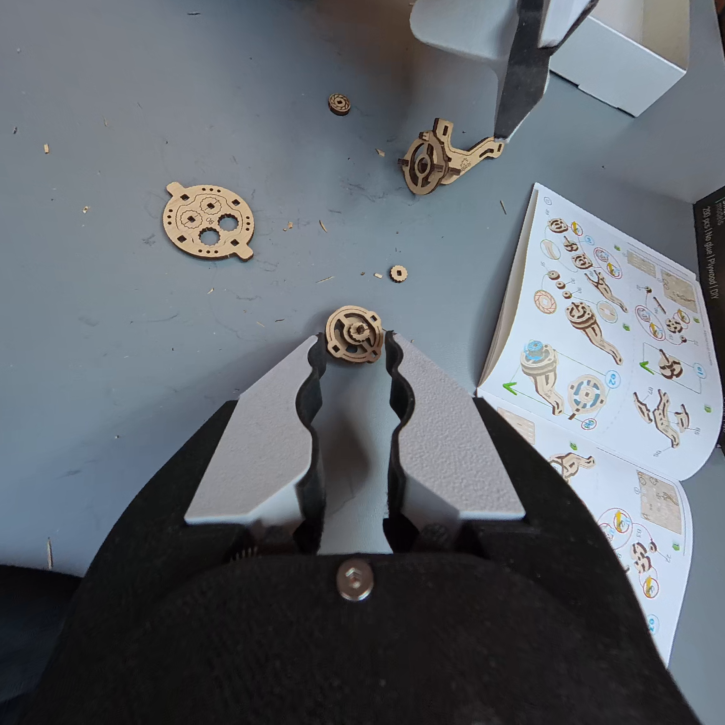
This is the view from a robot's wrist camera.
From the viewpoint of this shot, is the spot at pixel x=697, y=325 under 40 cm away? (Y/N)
Y.

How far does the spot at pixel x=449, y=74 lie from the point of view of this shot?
21.6 cm.

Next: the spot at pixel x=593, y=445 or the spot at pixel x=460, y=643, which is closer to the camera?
The spot at pixel x=460, y=643.

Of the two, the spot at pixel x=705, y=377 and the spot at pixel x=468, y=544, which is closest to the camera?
The spot at pixel x=468, y=544.

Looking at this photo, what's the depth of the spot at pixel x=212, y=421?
8.6 cm.

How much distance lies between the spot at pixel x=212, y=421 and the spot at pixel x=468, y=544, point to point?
7.0 cm.

